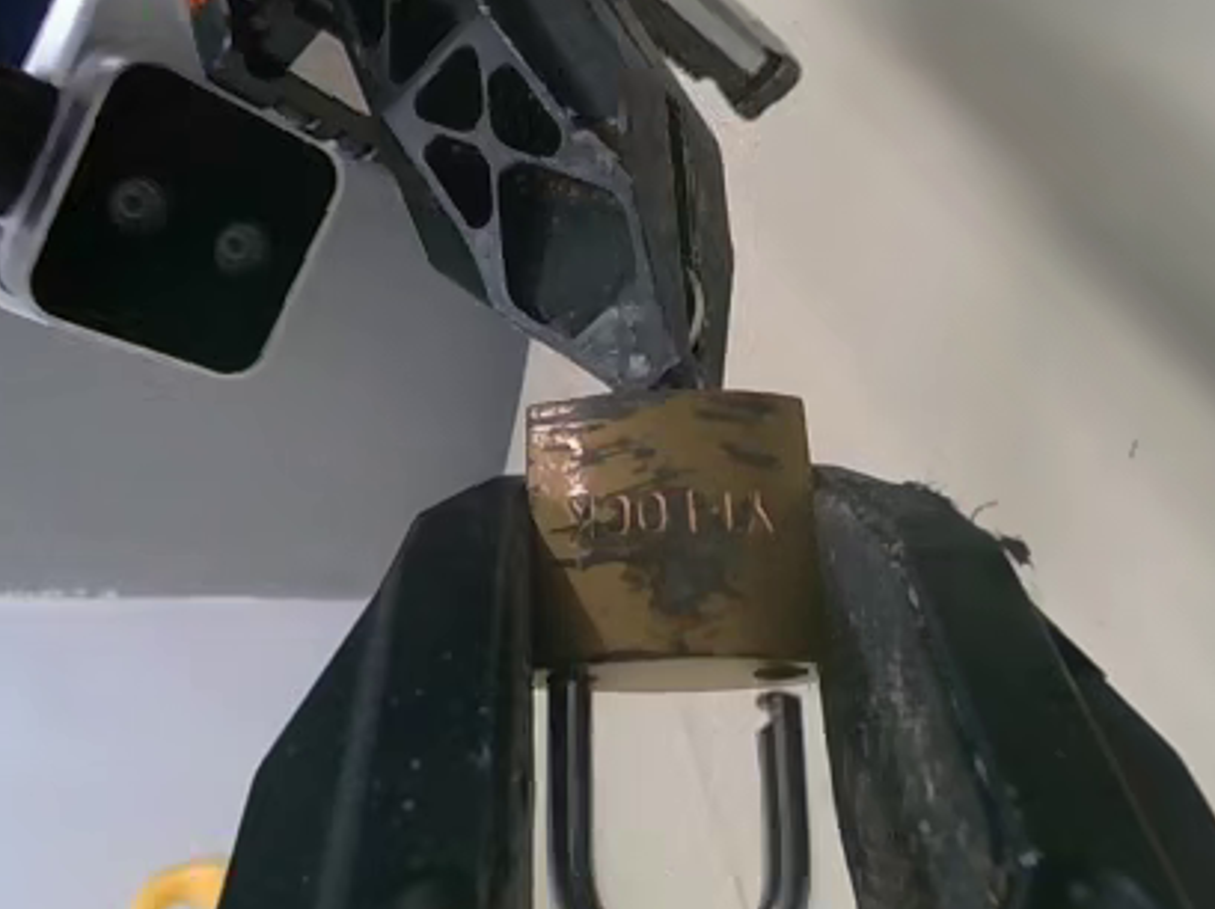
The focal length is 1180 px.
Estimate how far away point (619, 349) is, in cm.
10.8
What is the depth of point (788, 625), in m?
0.089
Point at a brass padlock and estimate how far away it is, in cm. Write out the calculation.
Location: (672, 497)
Endpoints: (542, 547), (812, 534)
Apparent span = √((812 - 542)² + (547 - 534)²) = 270 px
True span ≈ 2.1 cm
Distance from the camera = focal length × true span / apparent span = 1180 × 2.1 / 270 = 9.2 cm
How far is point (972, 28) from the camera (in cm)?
24.9
